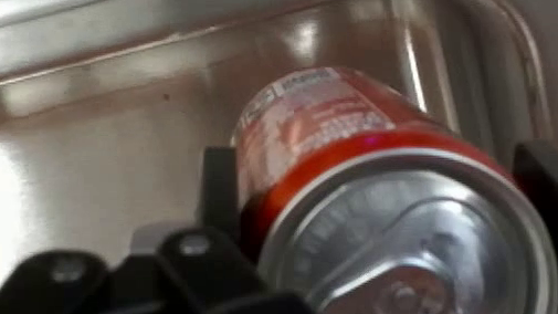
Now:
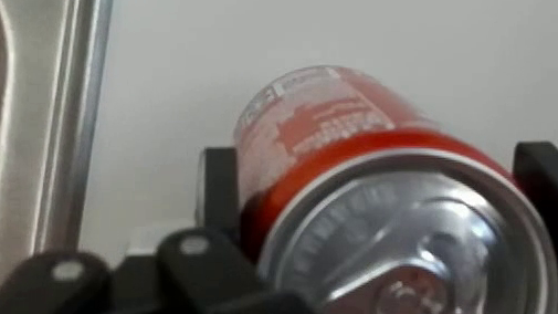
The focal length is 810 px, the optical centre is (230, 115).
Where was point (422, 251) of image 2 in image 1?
moved
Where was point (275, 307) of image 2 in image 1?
on the gripper
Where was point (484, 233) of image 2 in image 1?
moved
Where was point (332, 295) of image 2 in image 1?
moved
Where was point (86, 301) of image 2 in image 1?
on the gripper
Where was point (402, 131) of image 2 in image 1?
moved
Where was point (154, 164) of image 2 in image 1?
out of view
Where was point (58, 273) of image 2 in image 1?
on the gripper
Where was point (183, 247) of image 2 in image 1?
on the gripper
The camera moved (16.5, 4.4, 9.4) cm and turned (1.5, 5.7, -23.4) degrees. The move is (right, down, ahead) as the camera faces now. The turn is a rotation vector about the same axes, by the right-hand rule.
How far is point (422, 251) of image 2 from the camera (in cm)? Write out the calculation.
Match in image 1: it moved, so can't triangulate
Depth by eye ≈ 14.2 cm
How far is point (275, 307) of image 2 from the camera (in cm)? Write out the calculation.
Match in image 1: it moves with the camera, so can't triangulate
Depth by eye ≈ 10.1 cm
